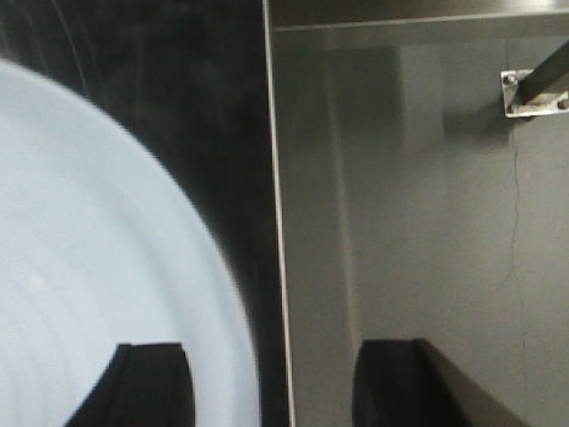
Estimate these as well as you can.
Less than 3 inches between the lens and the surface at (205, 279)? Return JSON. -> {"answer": false}
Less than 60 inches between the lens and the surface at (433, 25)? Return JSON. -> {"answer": true}
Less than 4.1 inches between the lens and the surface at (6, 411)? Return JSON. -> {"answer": false}
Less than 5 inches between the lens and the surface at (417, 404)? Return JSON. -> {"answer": true}
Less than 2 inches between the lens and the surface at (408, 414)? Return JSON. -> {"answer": false}
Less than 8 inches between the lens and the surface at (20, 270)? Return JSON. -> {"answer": true}
